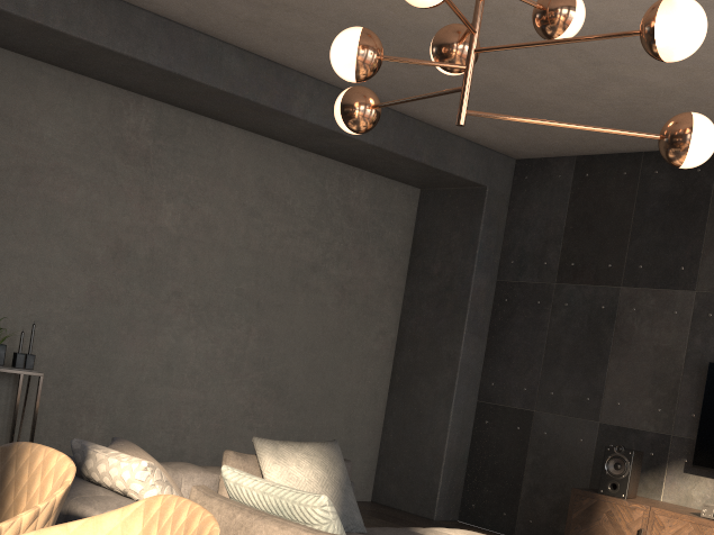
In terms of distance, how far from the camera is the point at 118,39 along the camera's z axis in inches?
233

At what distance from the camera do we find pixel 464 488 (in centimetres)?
821

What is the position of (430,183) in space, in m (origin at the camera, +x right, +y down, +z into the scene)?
(0.61, -0.69, 8.50)

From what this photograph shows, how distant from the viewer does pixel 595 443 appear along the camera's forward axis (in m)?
7.44

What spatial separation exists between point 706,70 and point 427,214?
3295 mm

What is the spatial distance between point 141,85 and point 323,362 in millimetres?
2711

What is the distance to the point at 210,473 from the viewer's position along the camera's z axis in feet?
14.5

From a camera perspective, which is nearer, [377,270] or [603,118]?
[603,118]

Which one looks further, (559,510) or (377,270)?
(377,270)

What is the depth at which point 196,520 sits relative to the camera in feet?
6.39

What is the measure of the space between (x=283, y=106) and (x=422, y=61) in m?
3.25

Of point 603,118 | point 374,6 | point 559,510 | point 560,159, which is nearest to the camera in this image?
point 374,6

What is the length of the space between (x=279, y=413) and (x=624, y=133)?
15.6 feet

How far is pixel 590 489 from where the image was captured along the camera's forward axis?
6.99 metres

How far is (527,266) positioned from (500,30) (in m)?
2.99

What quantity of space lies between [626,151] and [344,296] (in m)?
2.44

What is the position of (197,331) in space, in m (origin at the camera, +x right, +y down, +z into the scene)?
(-1.17, 0.46, 7.23)

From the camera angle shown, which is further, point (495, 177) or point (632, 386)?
point (495, 177)

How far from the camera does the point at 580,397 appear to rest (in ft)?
24.9

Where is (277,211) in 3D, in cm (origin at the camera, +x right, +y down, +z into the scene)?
(-62, -42, 771)

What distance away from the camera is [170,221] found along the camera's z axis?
7046 mm

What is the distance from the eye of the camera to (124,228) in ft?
22.3

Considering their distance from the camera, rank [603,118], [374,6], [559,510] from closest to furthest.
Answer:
[374,6]
[603,118]
[559,510]
